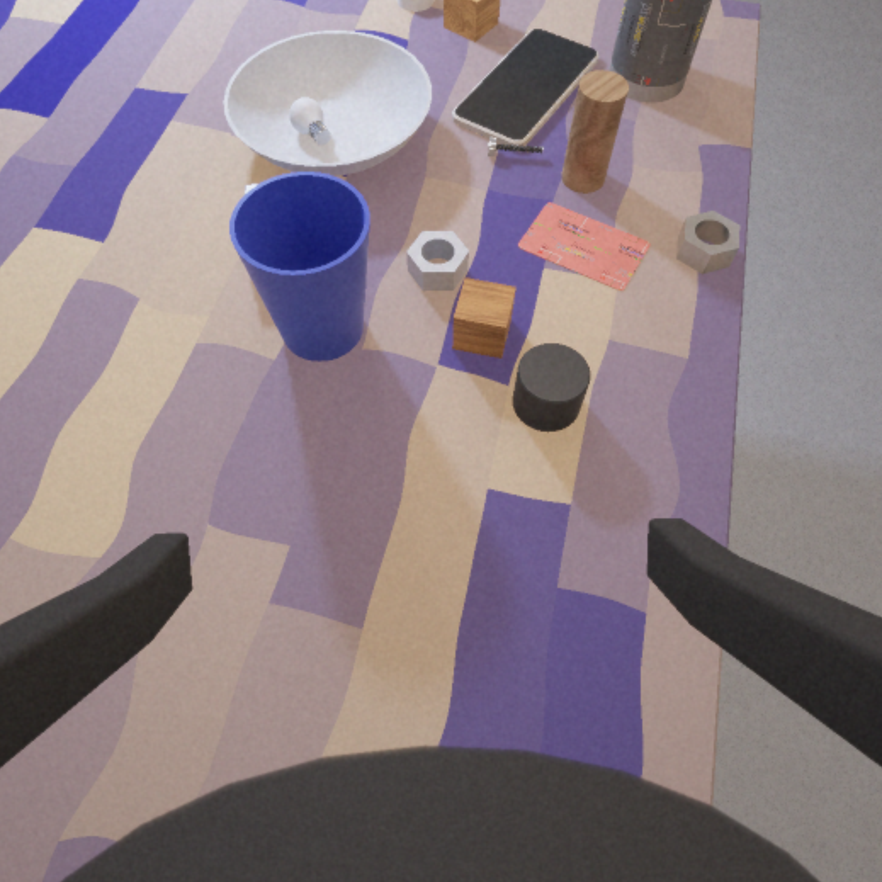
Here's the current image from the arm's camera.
1. Should you shift left or right to be lined up with the cup?
A: left
B: right
A
2. Is the block at (483,318) sitting left or right of the fingertips?
A: left
B: right
B
3. How deep is the nut at (437,250) relative to the fingertips, in the gripper's pointing direction?
A: 59.9 centimetres
B: 40.0 centimetres
C: 134.0 centimetres
D: 89.6 centimetres
B
4. Break down the path from the hand to the card into its three gripper-frame parts.
A: right 12.8 centimetres, down 9.8 centimetres, forward 41.0 centimetres
B: right 12.8 centimetres, up 9.8 centimetres, forward 41.0 centimetres
C: left 12.8 centimetres, up 9.8 centimetres, forward 41.0 centimetres
D: left 12.8 centimetres, down 9.8 centimetres, forward 41.0 centimetres
B
5. The cylinder at (551,386) left of the gripper?
A: No
B: Yes
A
6. How far apart sideways are the gripper tips and the nut at (437,250), and in what direction?
right 1.7 centimetres
7. What side-to-side motion aligns the claw with the spot at pixel (303,444)?
A: right 7.2 centimetres
B: left 7.2 centimetres
B
